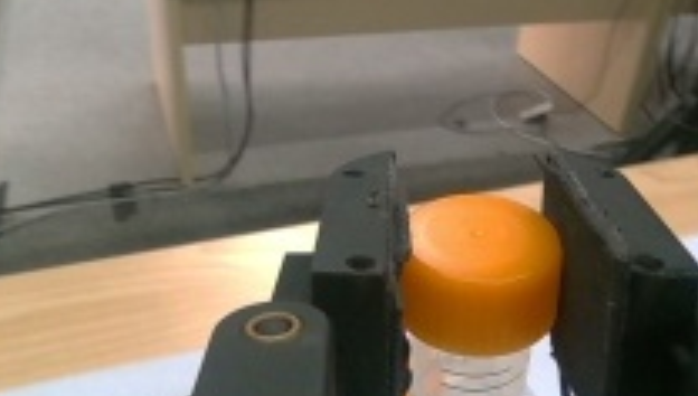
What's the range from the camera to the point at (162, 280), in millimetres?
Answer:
396 mm.
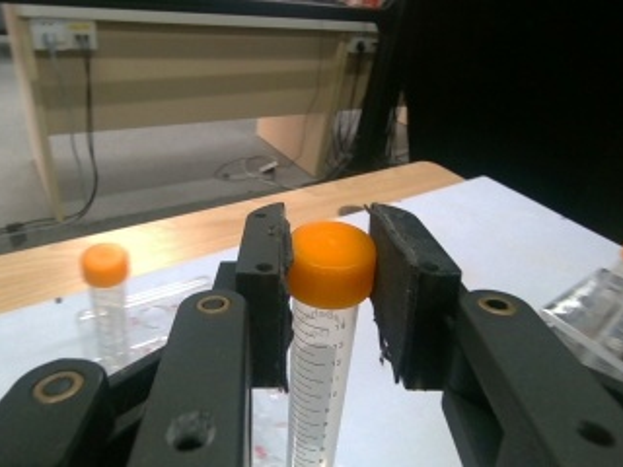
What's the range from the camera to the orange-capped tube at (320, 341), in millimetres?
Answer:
99 mm.
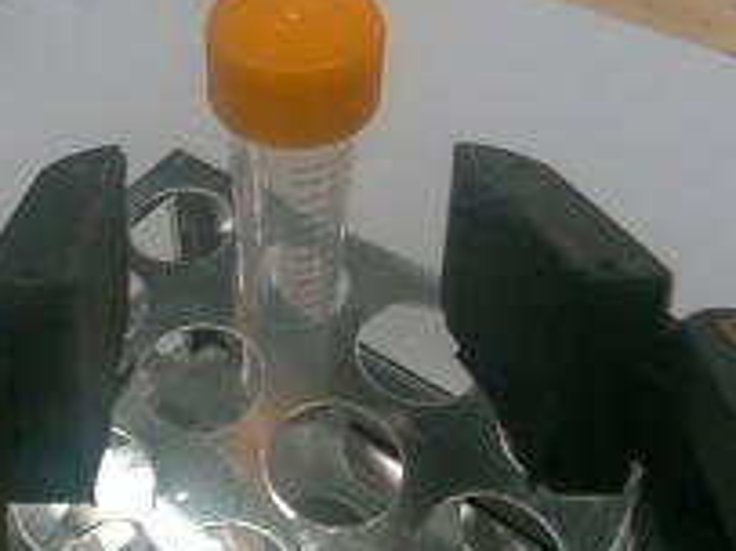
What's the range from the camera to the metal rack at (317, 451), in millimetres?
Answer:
112 mm.
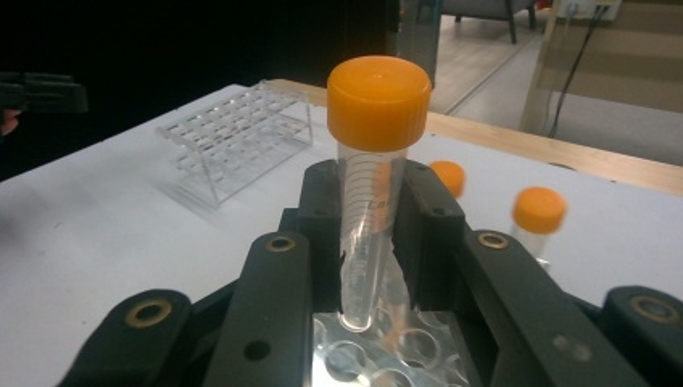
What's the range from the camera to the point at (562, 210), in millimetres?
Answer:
152 mm.
